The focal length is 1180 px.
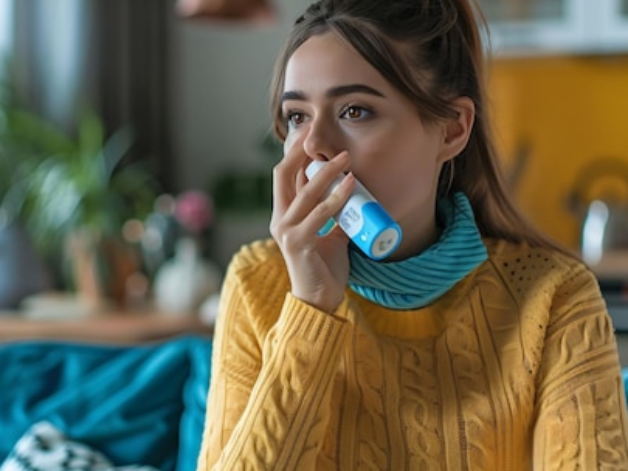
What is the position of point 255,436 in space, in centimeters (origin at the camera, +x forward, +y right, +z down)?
(123, -6, 21)

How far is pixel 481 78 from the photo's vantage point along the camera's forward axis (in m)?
1.37

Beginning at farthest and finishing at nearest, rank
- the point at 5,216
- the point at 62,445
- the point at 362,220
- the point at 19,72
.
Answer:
the point at 19,72 → the point at 5,216 → the point at 62,445 → the point at 362,220

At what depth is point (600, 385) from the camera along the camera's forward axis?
1.24 m

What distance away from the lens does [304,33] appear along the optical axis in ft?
4.22

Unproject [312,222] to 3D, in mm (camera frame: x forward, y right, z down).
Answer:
(1212, -2, -14)

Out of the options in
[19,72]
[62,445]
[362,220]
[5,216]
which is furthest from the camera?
[19,72]

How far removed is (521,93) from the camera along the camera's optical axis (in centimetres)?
462

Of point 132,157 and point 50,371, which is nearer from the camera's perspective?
point 50,371

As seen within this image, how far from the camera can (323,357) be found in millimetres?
1241

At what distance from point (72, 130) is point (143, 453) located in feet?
8.81

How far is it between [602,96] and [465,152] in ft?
10.8

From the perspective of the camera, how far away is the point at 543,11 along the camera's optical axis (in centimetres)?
426

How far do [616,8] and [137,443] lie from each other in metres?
3.03

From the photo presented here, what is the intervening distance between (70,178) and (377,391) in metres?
2.59

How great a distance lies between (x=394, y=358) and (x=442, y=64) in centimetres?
33

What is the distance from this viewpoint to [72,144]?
402 cm

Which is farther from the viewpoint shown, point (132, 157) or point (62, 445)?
point (132, 157)

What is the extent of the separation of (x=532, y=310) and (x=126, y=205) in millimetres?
3248

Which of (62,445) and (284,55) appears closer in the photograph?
(284,55)

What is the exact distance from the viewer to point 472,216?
134 centimetres

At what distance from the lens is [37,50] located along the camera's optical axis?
166 inches

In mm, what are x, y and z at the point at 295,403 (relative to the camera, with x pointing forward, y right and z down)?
(1233, -20, 176)
